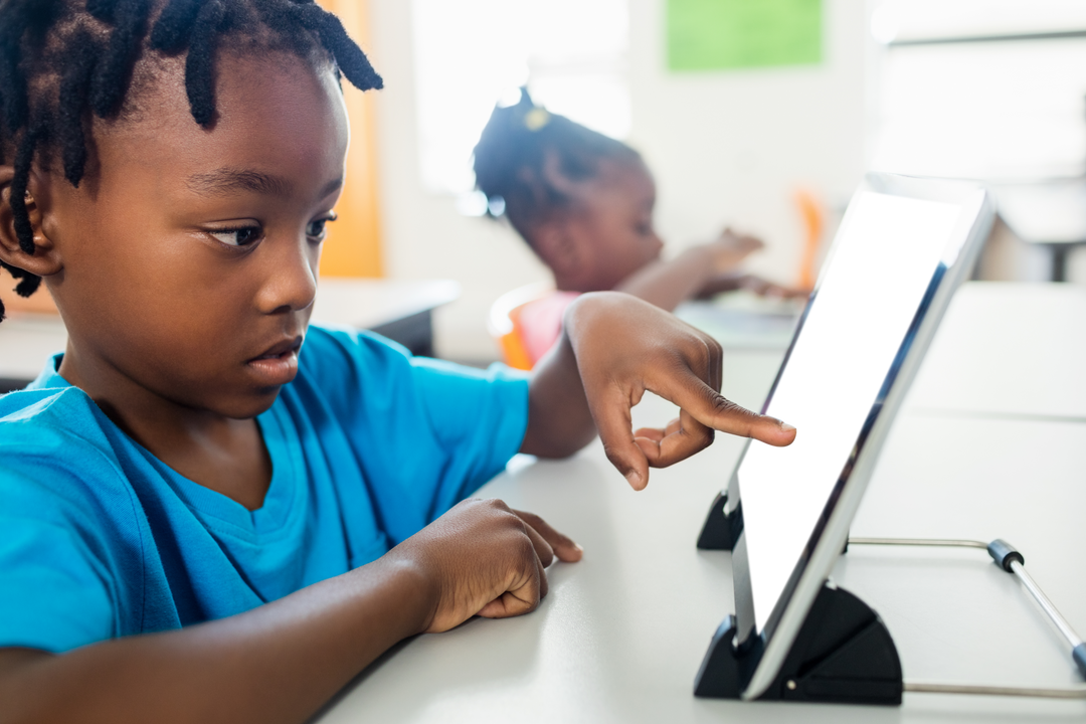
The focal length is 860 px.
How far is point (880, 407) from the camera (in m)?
0.471
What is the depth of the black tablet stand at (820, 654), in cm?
44.9
